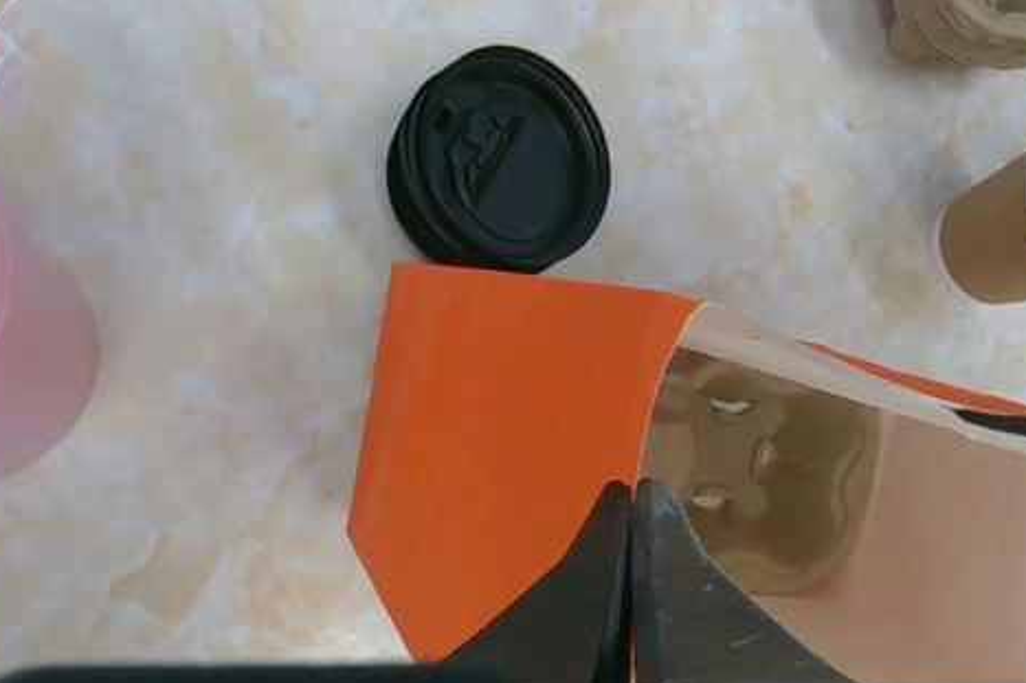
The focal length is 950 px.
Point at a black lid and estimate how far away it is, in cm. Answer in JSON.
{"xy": [499, 172], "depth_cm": 40.5}
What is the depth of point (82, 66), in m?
0.391
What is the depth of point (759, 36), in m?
0.513
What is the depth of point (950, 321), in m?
0.533
